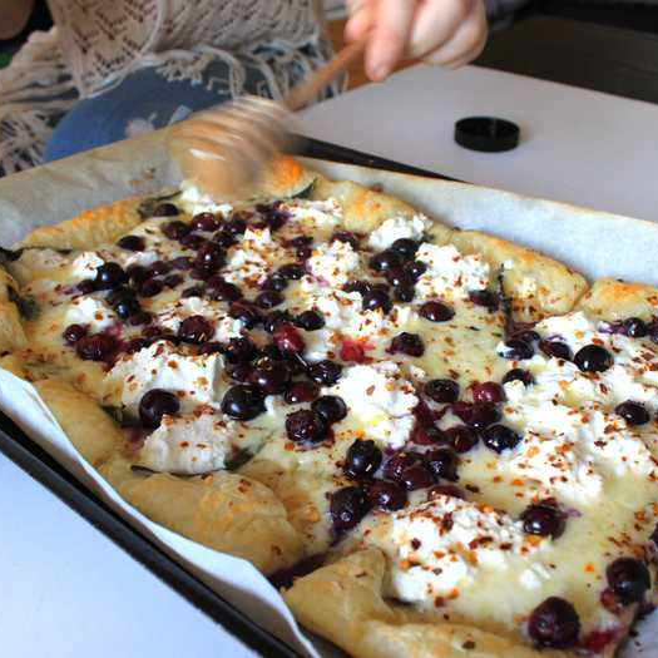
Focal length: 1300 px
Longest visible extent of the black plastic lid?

About 5.4 centimeters.

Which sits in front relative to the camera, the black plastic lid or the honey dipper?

I'd say the honey dipper.

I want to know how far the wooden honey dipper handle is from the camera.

That's 78.5 centimeters.

